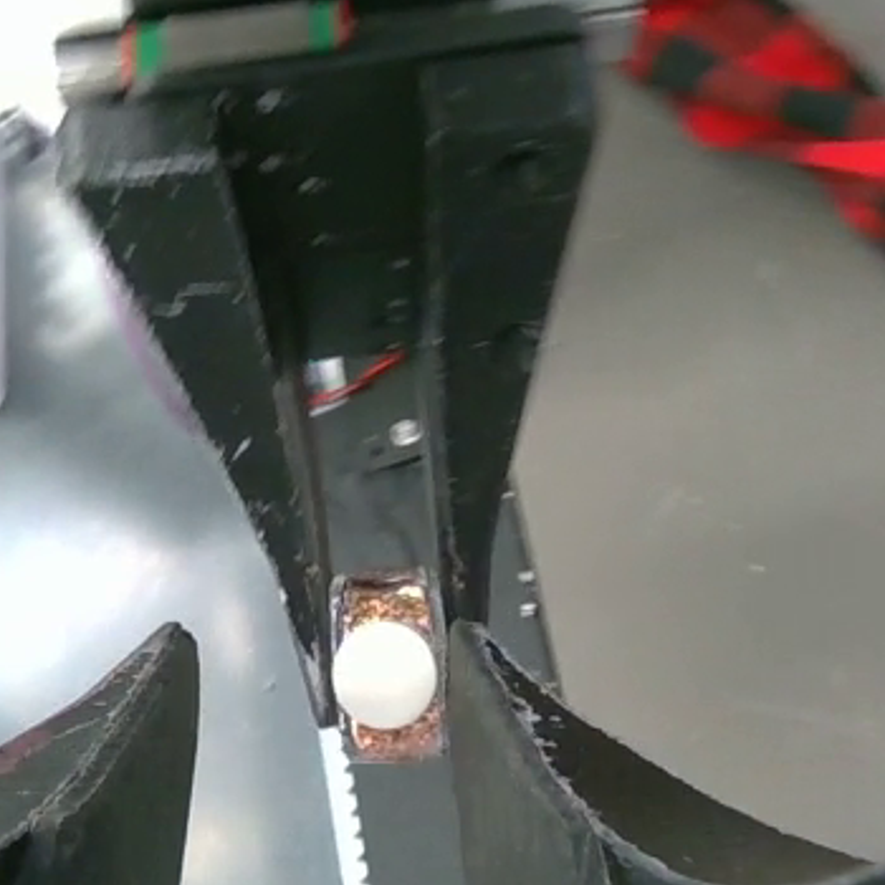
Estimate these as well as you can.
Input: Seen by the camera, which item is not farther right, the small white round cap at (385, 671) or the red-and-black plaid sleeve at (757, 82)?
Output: the small white round cap
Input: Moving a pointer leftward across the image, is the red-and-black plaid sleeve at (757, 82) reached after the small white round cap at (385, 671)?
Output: no
